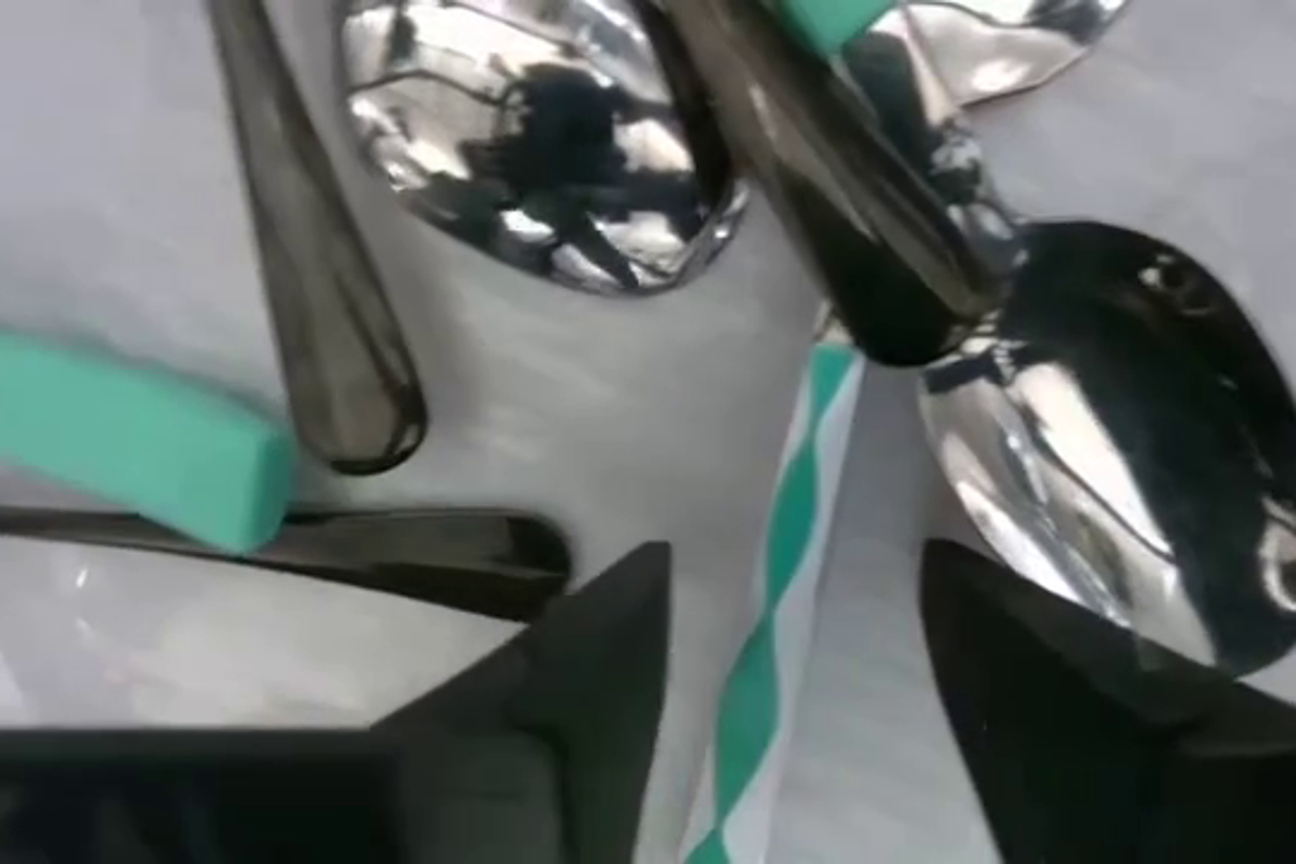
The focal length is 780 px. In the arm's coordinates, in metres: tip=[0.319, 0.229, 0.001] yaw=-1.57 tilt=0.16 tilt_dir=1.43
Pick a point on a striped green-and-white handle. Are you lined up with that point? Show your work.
Striped green-and-white handle: pixel (793, 565)
Spot straight below the gripper: (793, 566)
Offset right in the image: about 0.001 m
Offset up in the image: about 0.001 m
Image right, in the arm's axes = (cos(yaw), sin(yaw)) = (cos(-1.57), sin(-1.57)) = (0.001, -1.000)
Image up, in the arm's axes = (-sin(yaw), cos(yaw)) = (1.000, 0.001)
Move = offset right * image right + offset up * image up = 0.001 * (0.001, -1.000) + 0.001 * (1.000, 0.001) = (0.001, -0.001) m
New position = tip + move = (0.319, 0.229) + (0.001, -0.001) = (0.320, 0.228) m
Length of the move = sqrt(0.001^2 + (-0.001)^2) = 0.001 m
Lined up (within 0.02 m)? 0.001 < 0.02, so yes
